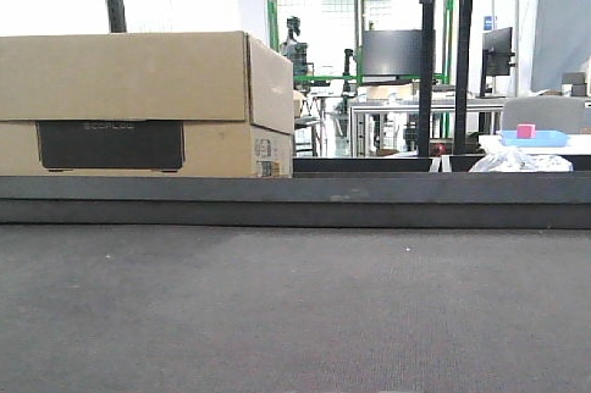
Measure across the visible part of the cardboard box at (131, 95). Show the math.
Physical size ≈ 20.7 cm
Edge pixels: (131, 34), (131, 173)
Size in the image = 173 - 34 = 139 px
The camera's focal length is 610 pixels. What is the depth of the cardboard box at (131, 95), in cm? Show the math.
Depth = focal length × physical size / size in the image = 610 × 20.7 / 139 = 90.8 cm
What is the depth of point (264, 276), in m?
0.719
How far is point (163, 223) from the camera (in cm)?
96.3
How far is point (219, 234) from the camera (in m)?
0.900
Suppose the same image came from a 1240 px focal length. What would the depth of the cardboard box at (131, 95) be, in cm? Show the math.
Depth = focal length × physical size / size in the image = 1240 × 20.7 / 139 = 184.7 cm
